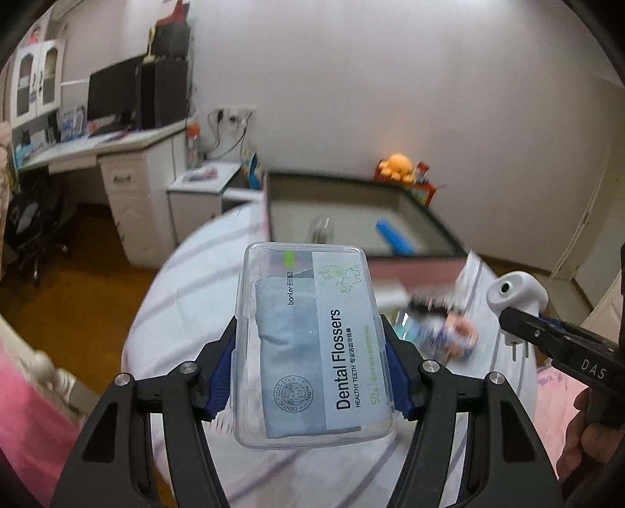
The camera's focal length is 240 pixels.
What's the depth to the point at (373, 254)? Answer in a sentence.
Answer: The camera is 10.2 inches from the point at (373, 254).
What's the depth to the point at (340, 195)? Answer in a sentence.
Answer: The camera is 17.9 inches from the point at (340, 195).
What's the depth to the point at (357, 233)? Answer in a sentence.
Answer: The camera is 15.2 inches from the point at (357, 233).
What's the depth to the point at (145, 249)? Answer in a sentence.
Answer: The camera is 42.8 inches from the point at (145, 249).
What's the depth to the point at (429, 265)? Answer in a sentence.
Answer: The camera is 11.3 inches from the point at (429, 265).
